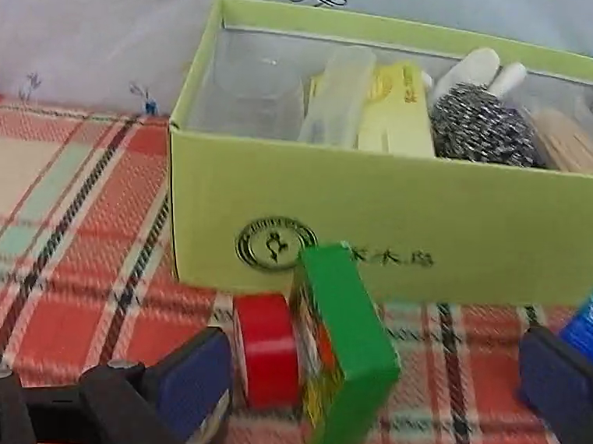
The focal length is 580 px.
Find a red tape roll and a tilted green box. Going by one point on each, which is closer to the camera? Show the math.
Red tape roll: pixel (264, 357), depth ≈ 20.2 cm
Tilted green box: pixel (346, 353), depth ≈ 18.0 cm
Depths: 18.0 < 20.2
Closer: tilted green box
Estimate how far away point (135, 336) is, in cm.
23.6
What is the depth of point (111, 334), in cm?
23.3
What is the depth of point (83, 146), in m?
0.34
